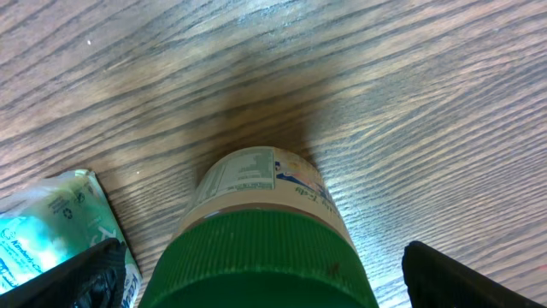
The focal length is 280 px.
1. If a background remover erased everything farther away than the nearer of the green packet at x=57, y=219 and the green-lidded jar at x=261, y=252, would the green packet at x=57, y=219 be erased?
Yes
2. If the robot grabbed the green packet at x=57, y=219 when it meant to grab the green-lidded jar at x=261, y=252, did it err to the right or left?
Left
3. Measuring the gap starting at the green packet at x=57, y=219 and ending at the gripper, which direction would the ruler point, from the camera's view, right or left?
Right
